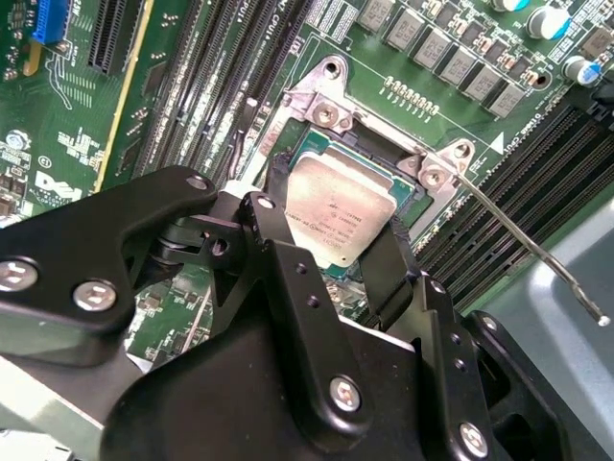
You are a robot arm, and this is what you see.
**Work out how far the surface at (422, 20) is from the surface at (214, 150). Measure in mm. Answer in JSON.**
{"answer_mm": 82}

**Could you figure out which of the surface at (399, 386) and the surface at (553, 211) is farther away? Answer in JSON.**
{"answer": "surface at (553, 211)"}

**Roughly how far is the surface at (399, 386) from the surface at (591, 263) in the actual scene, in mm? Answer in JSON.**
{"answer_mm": 118}

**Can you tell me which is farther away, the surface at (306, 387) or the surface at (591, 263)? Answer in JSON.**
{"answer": "surface at (591, 263)"}

